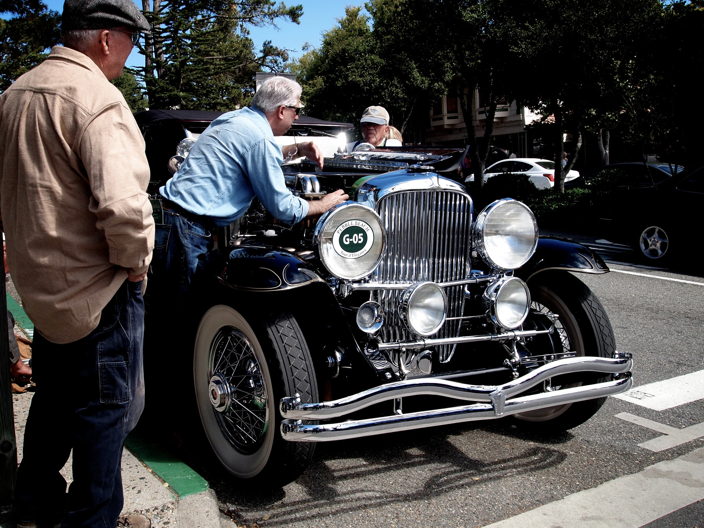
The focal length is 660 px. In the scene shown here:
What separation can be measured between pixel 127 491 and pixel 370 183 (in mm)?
1729

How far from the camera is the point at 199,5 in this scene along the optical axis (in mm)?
20045

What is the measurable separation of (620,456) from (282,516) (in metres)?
1.74

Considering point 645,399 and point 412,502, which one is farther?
point 645,399

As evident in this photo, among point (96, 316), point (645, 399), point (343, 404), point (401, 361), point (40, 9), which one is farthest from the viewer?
point (40, 9)

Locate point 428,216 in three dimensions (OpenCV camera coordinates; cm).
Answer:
(38, -23, 322)

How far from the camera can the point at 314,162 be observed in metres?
3.81

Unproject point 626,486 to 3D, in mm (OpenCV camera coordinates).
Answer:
(1263, 1025, 2987)

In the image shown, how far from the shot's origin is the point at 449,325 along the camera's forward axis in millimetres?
3318

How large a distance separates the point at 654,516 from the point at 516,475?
619 mm

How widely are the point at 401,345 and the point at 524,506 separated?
2.86 feet

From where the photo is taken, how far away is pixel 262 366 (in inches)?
109

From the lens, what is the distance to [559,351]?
134 inches

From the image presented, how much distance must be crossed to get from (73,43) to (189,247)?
126cm

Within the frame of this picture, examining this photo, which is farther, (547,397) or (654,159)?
(654,159)

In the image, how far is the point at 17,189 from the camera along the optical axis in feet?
6.64

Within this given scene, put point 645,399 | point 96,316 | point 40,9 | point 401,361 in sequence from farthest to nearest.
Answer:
1. point 40,9
2. point 645,399
3. point 401,361
4. point 96,316

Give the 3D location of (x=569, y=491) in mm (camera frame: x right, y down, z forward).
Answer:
(986, 1031, 2946)

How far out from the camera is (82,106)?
77.9 inches

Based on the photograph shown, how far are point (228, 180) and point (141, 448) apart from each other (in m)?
1.40

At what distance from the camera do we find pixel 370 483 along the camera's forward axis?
3.02 meters

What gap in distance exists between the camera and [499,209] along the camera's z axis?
324cm
